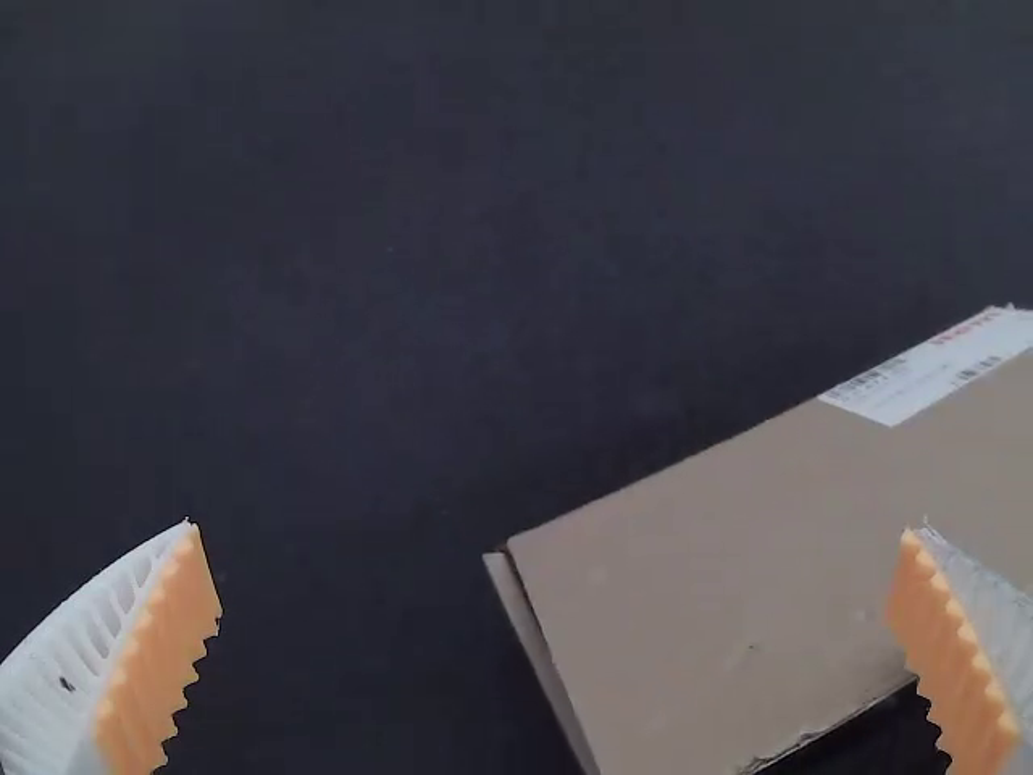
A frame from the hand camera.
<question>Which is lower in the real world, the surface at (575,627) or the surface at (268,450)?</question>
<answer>surface at (268,450)</answer>
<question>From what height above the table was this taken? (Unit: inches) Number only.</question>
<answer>12.5</answer>
